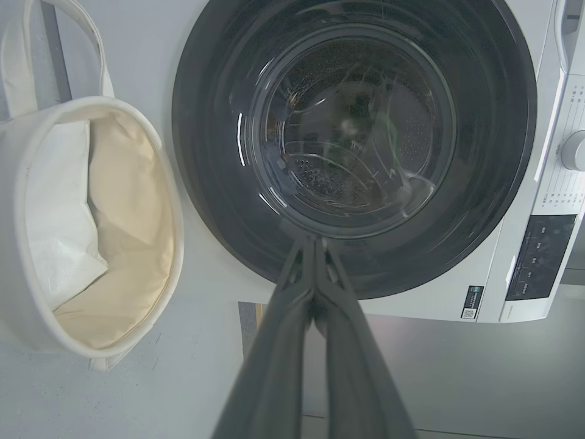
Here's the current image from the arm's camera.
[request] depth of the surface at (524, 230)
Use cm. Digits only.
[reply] 42.5
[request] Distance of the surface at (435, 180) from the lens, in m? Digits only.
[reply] 0.426
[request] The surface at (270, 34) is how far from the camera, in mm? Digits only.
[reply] 392
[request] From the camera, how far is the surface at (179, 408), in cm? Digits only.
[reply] 102.2
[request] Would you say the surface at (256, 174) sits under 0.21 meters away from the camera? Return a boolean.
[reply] False
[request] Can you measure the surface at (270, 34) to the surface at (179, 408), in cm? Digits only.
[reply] 112.3
